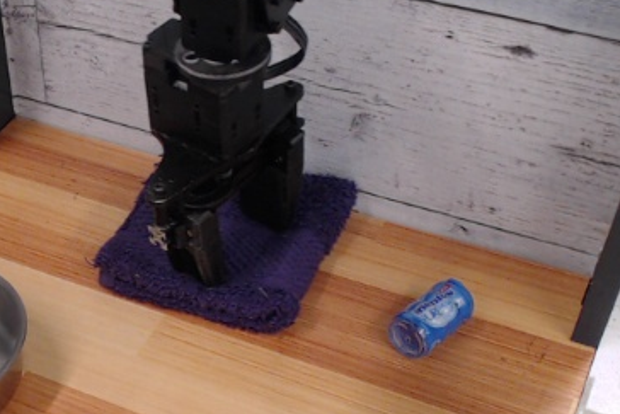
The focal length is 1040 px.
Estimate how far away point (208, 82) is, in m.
0.420
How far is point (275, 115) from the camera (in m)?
0.470
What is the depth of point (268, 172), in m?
0.496
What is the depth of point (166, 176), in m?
0.445
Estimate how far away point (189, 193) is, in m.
0.453
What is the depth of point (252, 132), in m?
0.454
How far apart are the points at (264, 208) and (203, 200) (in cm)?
6.3
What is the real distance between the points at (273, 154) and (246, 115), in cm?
4.6
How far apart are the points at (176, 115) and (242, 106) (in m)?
0.031
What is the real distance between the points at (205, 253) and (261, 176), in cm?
6.4
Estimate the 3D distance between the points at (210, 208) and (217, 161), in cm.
2.1
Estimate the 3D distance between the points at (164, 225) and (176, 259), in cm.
4.3
